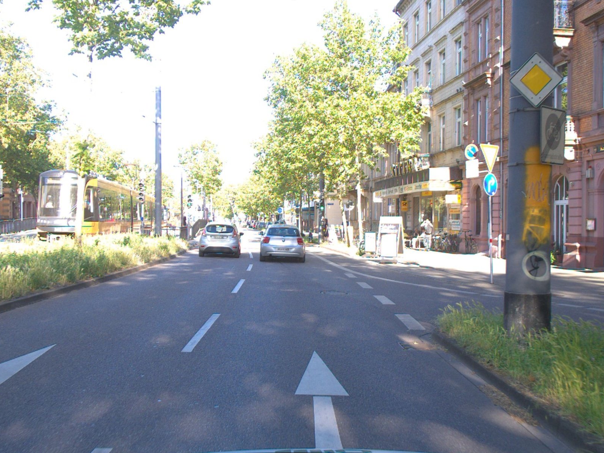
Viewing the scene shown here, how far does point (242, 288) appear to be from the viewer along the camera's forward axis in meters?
14.0

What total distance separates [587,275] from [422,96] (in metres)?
16.3

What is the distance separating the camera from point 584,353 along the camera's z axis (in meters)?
5.21

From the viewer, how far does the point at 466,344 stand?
725 centimetres

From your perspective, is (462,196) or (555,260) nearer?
(555,260)

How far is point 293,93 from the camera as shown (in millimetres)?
30605

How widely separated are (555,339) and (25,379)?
16.2 ft

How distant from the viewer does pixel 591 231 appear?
70.8 feet

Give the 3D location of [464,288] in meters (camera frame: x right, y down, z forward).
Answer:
(4.14, 1.50, 15.66)

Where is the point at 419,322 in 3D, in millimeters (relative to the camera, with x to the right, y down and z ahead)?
(1883, 1457, 9773)

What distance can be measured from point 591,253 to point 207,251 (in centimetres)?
1420

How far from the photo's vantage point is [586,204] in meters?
21.7

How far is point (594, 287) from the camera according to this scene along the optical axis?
16.2 meters

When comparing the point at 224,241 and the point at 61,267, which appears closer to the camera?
the point at 61,267

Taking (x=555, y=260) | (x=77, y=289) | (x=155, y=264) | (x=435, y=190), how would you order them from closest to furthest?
1. (x=77, y=289)
2. (x=155, y=264)
3. (x=555, y=260)
4. (x=435, y=190)

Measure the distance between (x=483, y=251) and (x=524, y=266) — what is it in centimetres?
676

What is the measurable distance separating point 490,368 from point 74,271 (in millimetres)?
9189

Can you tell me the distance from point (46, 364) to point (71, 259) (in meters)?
7.58

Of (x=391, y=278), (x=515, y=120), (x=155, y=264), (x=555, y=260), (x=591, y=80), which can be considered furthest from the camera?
(x=515, y=120)

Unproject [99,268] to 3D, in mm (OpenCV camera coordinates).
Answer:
(-4889, 975, 14598)

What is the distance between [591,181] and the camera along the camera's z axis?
70.7 feet

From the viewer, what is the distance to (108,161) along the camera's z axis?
6948 centimetres

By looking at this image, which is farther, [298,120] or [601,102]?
[298,120]
